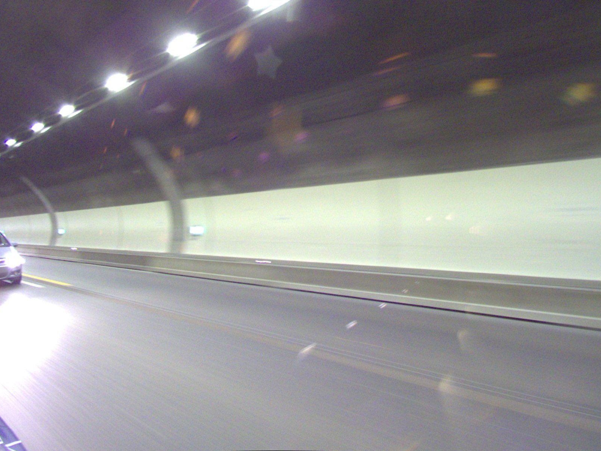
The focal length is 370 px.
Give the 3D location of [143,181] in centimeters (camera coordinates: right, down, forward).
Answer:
(-942, -256, 2194)

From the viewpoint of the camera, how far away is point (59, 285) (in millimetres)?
9601

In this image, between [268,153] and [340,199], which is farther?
[268,153]

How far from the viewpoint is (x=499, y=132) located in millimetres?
10640

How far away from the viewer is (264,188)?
1650 centimetres

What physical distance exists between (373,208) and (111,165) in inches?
665

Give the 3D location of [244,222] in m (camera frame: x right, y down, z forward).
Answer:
(-2.68, -0.14, 17.68)

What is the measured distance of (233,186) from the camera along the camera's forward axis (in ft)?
57.8

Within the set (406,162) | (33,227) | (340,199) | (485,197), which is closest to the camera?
(485,197)

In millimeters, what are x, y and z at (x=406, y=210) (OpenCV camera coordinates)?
(3540, -497, 12835)

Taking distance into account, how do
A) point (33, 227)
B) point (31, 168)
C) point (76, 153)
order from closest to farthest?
point (76, 153) < point (31, 168) < point (33, 227)

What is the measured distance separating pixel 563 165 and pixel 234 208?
12.8m

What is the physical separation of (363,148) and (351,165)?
0.82m

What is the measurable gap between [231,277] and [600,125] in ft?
32.0

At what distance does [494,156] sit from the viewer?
10.9m

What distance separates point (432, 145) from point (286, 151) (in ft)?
18.3

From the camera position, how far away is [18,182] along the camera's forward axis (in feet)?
107

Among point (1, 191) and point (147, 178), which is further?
point (1, 191)

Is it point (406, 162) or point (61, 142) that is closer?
point (406, 162)

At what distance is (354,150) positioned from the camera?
13203 millimetres

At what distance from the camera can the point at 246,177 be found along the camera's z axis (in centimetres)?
1687

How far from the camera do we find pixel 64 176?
2697 cm

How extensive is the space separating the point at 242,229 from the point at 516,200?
11.3 meters
